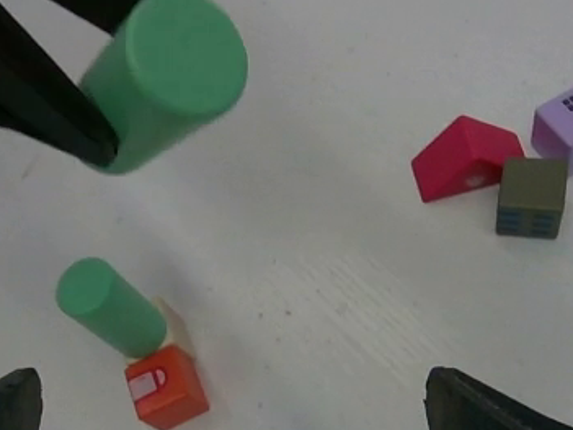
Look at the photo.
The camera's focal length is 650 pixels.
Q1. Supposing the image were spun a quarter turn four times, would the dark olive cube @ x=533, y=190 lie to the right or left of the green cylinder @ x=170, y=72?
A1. Right.

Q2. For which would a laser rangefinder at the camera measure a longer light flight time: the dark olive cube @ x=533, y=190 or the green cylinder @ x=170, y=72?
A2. The dark olive cube.

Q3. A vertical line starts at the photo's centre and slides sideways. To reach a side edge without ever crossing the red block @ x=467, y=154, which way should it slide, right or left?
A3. Left.

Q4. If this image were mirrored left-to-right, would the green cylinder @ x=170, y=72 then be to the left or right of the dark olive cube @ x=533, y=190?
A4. Right.

